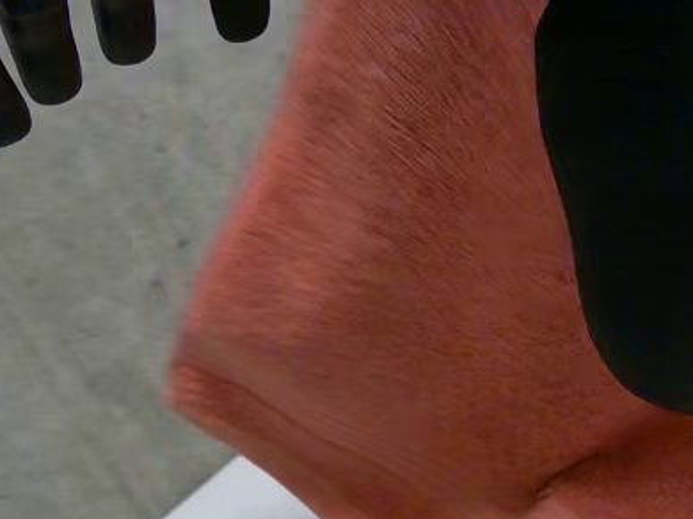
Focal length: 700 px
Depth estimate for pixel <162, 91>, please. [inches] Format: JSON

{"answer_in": 21.5}

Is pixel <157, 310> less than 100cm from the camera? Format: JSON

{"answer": true}

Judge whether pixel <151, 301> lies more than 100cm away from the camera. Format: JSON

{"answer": false}

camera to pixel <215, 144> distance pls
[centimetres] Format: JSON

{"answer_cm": 57.2}

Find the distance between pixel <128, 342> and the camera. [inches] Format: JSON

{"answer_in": 20.3}

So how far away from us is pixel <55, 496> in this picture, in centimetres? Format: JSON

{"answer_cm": 47.2}

